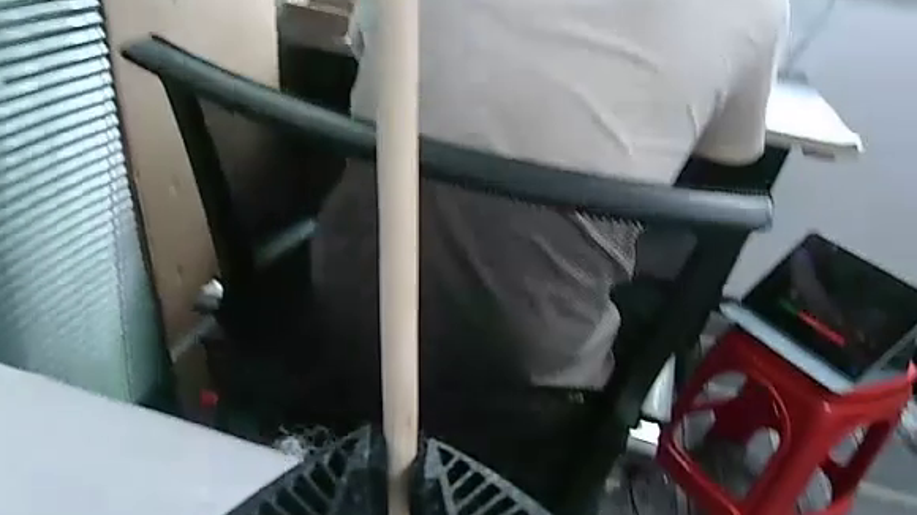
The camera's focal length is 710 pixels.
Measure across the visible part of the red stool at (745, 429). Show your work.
Real span ≈ 37.7 cm
Opposite edges: (682, 395), (855, 490)
Span in the image = √((855 − 682)² + (490 − 395)²) = 197 px
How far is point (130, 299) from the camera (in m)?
1.194
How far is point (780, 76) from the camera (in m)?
1.637
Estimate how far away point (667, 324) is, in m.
0.580
